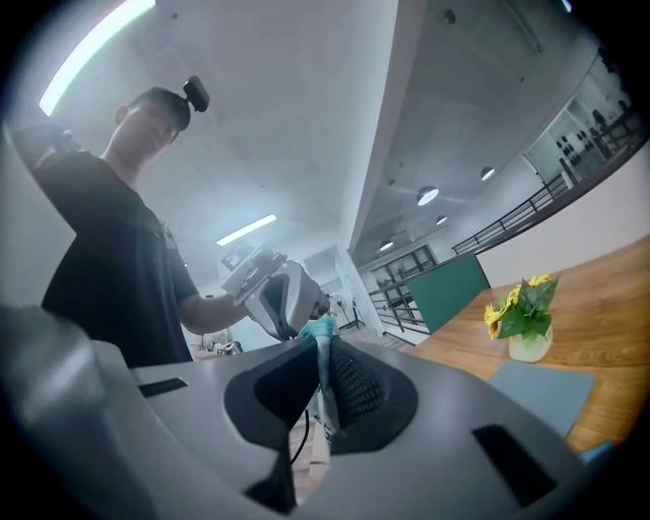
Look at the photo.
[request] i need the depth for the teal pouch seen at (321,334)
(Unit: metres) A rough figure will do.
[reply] 0.1
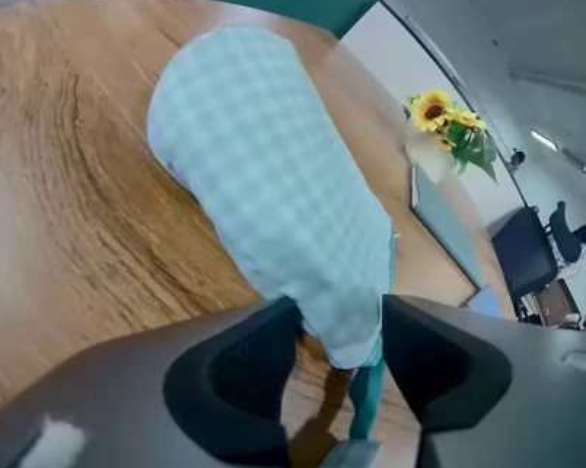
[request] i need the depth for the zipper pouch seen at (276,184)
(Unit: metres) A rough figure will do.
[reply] 0.1
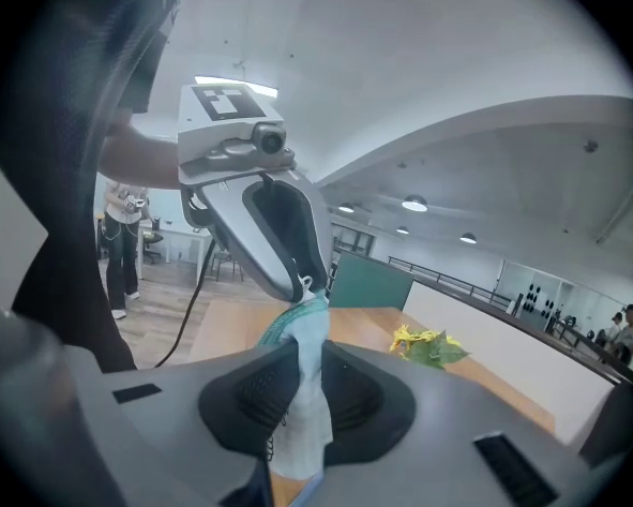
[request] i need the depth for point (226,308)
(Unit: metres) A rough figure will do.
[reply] 0.5
